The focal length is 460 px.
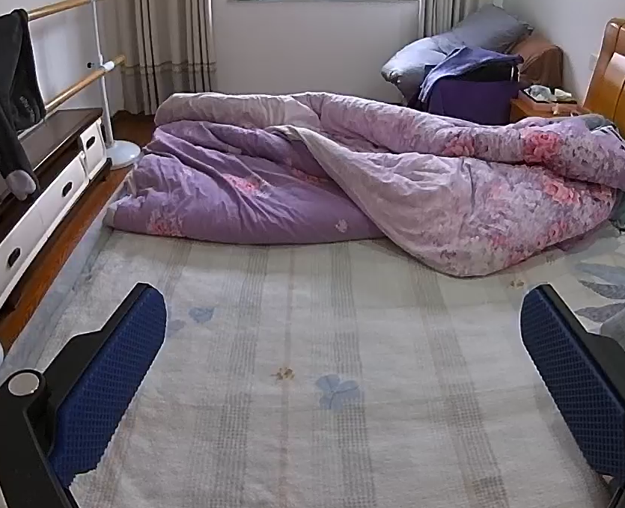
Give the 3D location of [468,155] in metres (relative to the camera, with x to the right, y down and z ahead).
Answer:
(0.496, -0.303, 1.367)

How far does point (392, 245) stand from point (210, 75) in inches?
102.82

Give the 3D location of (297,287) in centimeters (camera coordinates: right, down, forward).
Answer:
(-3.7, 8.2, 111.5)

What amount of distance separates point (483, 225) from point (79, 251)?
111.0 cm

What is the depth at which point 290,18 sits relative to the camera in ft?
10.256

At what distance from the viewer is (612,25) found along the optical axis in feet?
5.428

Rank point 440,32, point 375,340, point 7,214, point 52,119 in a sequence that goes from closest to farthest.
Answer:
point 375,340 < point 7,214 < point 52,119 < point 440,32

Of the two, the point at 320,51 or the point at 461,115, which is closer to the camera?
the point at 461,115

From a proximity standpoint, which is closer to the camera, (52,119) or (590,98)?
(590,98)

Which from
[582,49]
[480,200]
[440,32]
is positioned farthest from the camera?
[440,32]

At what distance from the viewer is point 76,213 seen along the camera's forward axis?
2.201m

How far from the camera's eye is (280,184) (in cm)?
135.5

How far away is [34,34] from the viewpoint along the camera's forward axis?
2063mm

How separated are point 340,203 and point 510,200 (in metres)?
0.477

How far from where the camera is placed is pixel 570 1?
2082 mm

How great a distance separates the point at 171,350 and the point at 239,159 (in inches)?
29.10

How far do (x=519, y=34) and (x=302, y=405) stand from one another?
109.29 inches

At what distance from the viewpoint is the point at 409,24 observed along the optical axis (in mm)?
3154

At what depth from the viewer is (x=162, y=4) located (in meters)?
2.925

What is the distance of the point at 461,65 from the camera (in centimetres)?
237.8

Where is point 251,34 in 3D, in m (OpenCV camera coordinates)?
(-0.486, -1.654, 3.178)

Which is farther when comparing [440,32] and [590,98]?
[440,32]

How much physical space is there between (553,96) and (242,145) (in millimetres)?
1843
